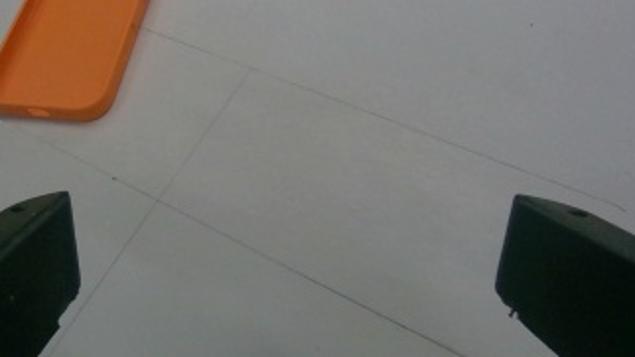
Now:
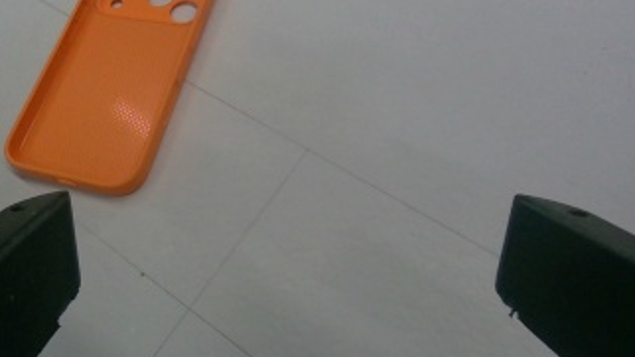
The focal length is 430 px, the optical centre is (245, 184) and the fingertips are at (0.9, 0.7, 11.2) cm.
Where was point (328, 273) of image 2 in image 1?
[277, 158]
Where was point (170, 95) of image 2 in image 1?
[127, 38]
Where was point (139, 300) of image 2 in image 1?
[112, 199]
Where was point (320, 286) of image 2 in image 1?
[271, 169]
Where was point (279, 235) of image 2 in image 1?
[232, 135]
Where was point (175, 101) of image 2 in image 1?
[133, 42]
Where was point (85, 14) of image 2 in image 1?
out of view
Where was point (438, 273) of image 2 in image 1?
[370, 148]
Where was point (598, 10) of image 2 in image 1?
out of view
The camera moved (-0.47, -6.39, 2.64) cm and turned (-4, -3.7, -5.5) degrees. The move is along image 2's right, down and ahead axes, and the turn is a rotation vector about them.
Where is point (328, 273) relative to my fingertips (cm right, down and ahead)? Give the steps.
Match in image 1: (277, 158)
Lens distortion: small
With the camera's turn undone = (277, 158) rotated by (4, 3.7, 5.5) degrees = (309, 132)
Disparity in y = 132 - 273 = -141 px
Pixels from centre = 132 - 184 = -52 px
Depth = (focal length * move down - pixels from centre * move ahead) / disparity = (430 * (-6.39) - (-52) * 2.64) / (-141) = (-2747.7 - (-137.28)) / (-141) = -2610.42 / (-141) = 18.5 cm
Right of the camera = (x - centre x) * depth / focal length = (328 - 245) * 18.5 / 430 = 3.6 cm
Down from the camera = (y - centre y) * depth / focal length = (273 - 184) * 18.5 / 430 = 3.8 cm
From the fingertips = (right, down, depth) - fingertips = (3.6, 3.8, 18.5) - (0.9, 0.7, 11.2) = (2.7, 3.1, 7.3) cm
Would closing now pinch that exact spot? no
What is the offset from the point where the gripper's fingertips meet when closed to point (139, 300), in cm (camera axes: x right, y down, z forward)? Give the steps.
Match in image 1: (112, 199)
Lens distortion: small
With the camera's turn undone = (112, 199) rotated by (4, 3.7, 5.5) degrees = (142, 158)
Disparity in y = 158 - 300 = -142 px
Pixels from centre = 158 - 184 = -26 px
Depth = (focal length * move down - pixels from centre * move ahead) / disparity = (430 * (-6.39) - (-26) * 2.64) / (-142) = (-2747.7 - (-68.64)) / (-142) = -2679.06 / (-142) = 18.9 cm
Right of the camera = (x - centre x) * depth / focal length = (139 - 245) * 18.9 / 430 = -4.7 cm
Down from the camera = (y - centre y) * depth / focal length = (300 - 184) * 18.9 / 430 = 5.1 cm
From the fingertips = (right, down, depth) - fingertips = (-4.7, 5.1, 18.9) - (0.9, 0.7, 11.2) = (-5.6, 4.4, 7.7) cm
Would closing now pinch that exact spot? no
